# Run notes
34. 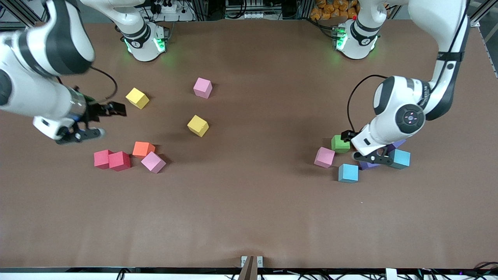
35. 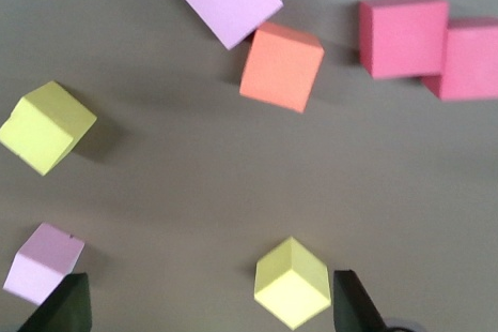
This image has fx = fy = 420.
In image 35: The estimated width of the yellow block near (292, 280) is 91 mm.
